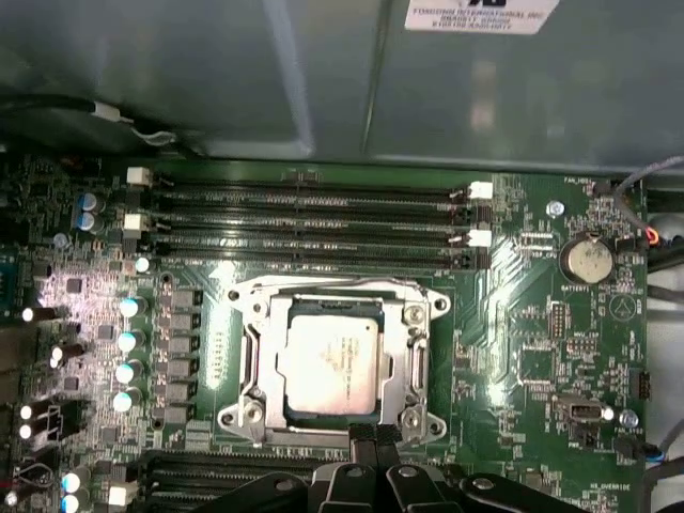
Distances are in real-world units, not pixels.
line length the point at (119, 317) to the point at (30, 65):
108mm
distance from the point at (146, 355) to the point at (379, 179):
134mm
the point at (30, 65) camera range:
127mm
